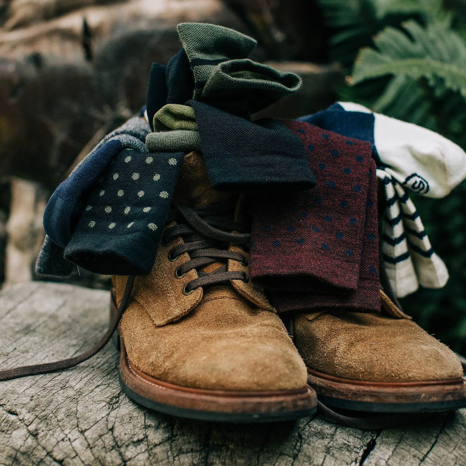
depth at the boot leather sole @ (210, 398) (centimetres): 37.2
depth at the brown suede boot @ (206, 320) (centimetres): 42.5
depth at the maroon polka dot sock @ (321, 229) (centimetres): 45.1
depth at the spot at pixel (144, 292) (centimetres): 46.0
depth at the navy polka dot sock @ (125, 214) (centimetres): 43.0
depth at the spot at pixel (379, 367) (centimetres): 40.8
